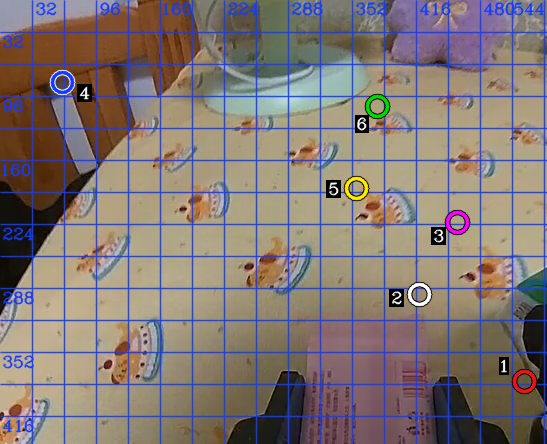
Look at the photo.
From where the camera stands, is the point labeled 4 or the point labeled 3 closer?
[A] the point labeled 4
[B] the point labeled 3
[B]

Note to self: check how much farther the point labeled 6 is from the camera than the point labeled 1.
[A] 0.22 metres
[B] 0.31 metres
[A]

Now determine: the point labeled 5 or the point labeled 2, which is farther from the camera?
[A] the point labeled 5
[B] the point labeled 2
[A]

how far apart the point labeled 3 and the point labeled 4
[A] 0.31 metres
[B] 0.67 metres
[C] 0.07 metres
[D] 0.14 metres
[B]

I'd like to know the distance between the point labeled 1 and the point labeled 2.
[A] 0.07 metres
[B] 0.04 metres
[A]

